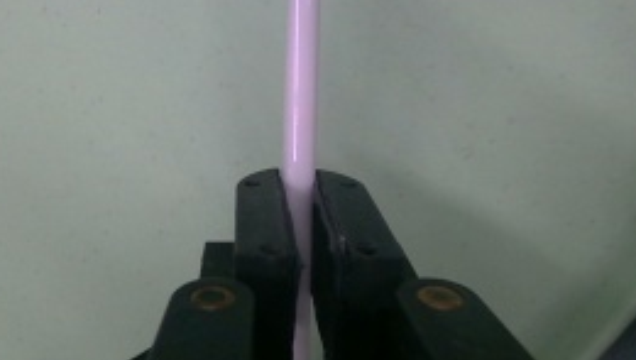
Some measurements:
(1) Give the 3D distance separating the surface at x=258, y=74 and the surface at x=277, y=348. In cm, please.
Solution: 7.2cm
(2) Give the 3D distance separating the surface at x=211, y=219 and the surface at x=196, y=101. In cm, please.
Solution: 2.9cm
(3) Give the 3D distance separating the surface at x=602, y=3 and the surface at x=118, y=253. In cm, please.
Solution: 12.3cm
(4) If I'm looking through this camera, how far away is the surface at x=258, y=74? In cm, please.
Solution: 12.7cm
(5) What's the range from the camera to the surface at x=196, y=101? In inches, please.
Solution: 5.1in
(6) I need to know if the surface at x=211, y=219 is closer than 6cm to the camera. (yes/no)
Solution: No
